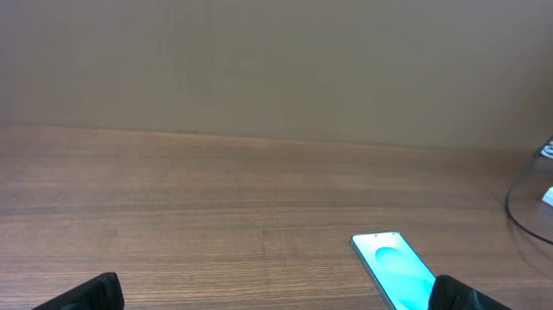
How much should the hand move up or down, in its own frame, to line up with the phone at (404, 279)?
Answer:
down: 0.173 m
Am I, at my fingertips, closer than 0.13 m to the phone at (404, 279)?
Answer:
no
